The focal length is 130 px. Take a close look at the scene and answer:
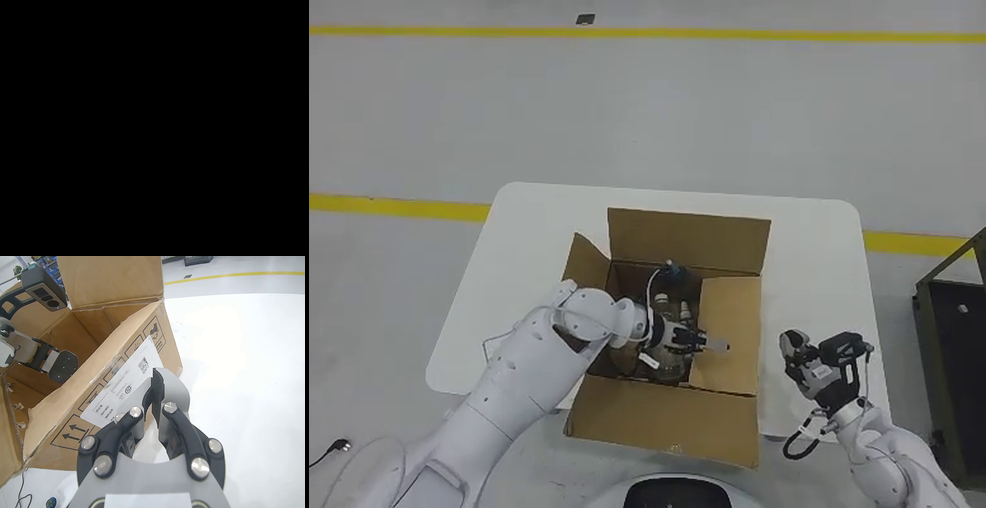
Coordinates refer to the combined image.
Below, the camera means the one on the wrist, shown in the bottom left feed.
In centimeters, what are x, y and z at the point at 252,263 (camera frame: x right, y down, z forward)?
(144.5, -171.2, 162.7)

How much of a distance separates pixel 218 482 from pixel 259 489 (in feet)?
0.553

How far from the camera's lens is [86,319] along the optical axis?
1.018 feet

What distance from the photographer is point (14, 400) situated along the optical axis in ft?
0.609

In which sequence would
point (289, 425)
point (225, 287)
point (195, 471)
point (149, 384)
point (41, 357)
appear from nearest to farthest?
point (195, 471) → point (149, 384) → point (289, 425) → point (41, 357) → point (225, 287)

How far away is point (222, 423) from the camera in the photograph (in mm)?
207

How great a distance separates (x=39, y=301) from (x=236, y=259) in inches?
113.53

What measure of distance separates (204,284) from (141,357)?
215.5 cm

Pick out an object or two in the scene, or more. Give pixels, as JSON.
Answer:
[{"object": "white label", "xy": [127, 386]}]

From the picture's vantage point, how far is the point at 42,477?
3.155ft

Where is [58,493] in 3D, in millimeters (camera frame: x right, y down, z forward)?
(-394, 464, 504)

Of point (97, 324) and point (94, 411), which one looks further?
point (97, 324)

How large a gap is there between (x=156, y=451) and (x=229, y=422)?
0.128 meters

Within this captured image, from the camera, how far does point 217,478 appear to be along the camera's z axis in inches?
2.26

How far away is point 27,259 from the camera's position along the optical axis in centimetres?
373.5

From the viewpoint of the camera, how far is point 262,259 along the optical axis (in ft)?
5.277

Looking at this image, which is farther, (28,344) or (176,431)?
(28,344)

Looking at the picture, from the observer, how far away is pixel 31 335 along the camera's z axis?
10.20 inches
